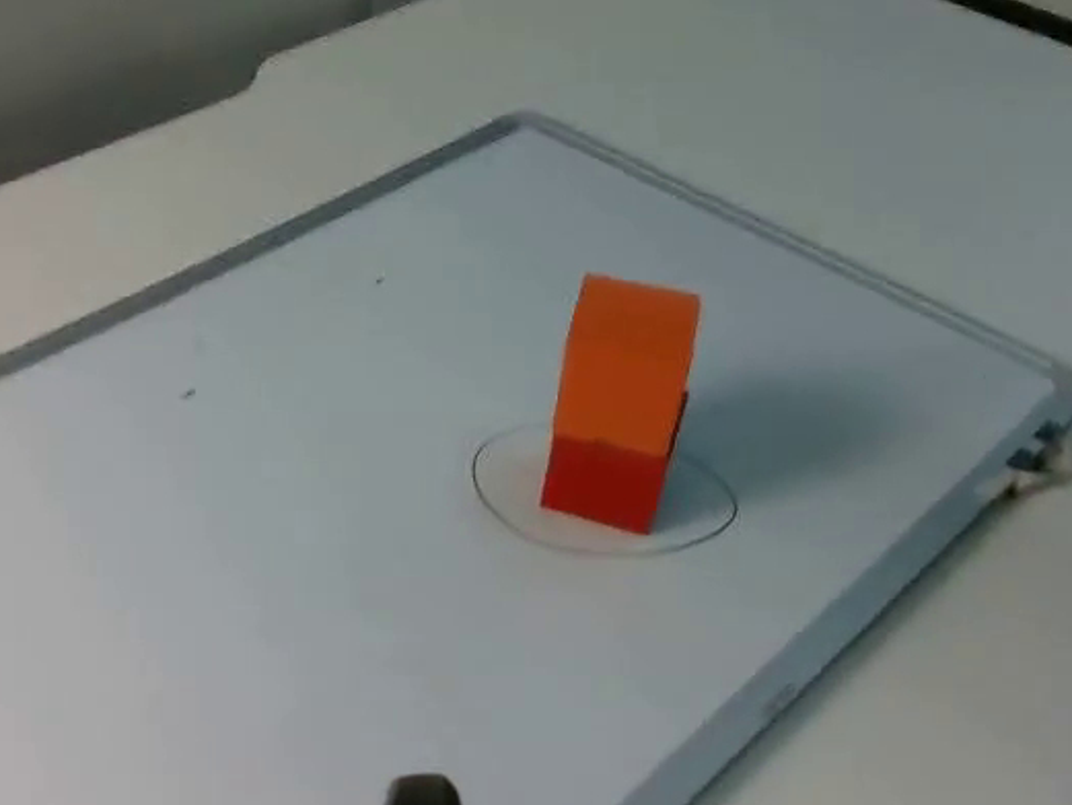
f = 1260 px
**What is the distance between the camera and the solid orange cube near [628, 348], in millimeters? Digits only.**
496

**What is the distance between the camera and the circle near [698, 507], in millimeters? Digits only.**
574

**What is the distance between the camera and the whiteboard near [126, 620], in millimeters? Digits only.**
513

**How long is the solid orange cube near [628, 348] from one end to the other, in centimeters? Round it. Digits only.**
11

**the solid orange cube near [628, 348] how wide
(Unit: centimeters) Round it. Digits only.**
5

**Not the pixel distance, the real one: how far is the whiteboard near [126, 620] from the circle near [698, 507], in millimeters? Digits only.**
256

